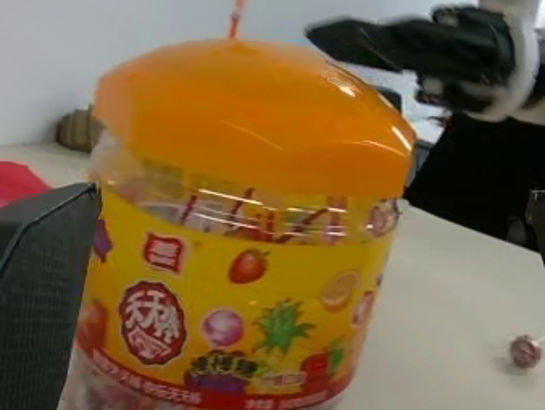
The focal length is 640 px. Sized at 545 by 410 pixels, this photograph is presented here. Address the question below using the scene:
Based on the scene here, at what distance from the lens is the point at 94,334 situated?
0.251 metres

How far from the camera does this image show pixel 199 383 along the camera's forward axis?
0.779 feet

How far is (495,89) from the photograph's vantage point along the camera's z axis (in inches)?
13.66

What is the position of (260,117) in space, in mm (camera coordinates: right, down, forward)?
(-4, -30, 217)

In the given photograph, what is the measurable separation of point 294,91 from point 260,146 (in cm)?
2.3

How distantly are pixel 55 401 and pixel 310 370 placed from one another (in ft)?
0.560

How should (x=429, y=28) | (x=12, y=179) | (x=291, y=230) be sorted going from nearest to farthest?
(x=291, y=230)
(x=429, y=28)
(x=12, y=179)

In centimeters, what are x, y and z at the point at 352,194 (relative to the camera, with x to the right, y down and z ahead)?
(2.8, -0.4, 22.2)

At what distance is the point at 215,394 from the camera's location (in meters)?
0.239

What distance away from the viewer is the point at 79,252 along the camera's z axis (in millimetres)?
92

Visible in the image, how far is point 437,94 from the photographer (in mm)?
354

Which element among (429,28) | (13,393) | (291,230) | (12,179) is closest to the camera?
(13,393)

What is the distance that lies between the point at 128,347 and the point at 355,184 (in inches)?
4.13

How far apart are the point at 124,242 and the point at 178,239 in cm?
2.3

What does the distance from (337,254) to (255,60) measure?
7.7 centimetres

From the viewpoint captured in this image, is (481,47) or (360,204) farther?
(481,47)

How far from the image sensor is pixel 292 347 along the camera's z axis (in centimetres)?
23.7

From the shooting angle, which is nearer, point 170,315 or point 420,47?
point 170,315

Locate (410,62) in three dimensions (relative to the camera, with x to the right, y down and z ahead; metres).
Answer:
(0.071, -0.074, 0.327)

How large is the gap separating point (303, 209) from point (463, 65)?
6.32 inches

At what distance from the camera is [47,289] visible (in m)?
0.079

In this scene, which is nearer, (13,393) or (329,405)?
(13,393)

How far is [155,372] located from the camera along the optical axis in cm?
24.1
